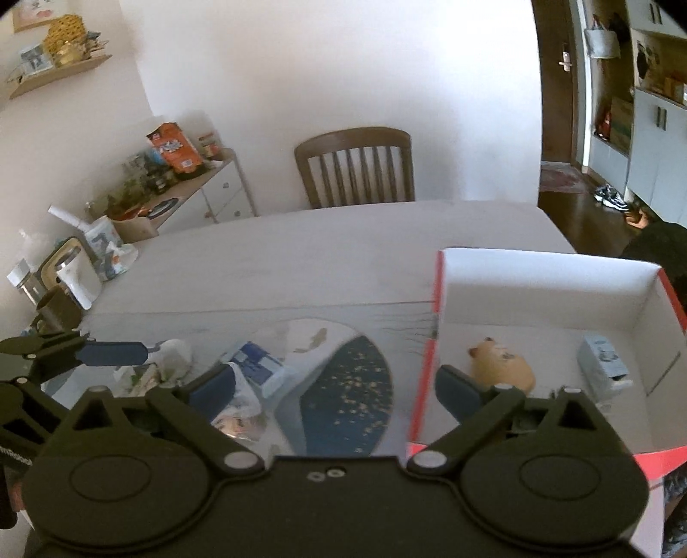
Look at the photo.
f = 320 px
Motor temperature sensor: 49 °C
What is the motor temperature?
49 °C
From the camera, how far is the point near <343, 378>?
14.1 in
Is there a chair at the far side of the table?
Yes, a wooden one.
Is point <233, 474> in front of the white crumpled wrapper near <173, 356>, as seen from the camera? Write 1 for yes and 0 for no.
1
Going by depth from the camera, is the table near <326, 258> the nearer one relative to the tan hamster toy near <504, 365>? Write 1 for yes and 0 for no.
0
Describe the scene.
A dining table stands in a home, with a wooden chair behind it and a small cabinet of clutter against the wall. An open white box with red edges holds a tan rounded object and a small pale carton. Black gripper parts fill the foreground, and a hallway with shoes on the floor is visible at the right.
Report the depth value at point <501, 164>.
43.5 in
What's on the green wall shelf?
The wall shelf is wooden brown, not green, and it holds a yellow textured object and a framed picture, among other things.
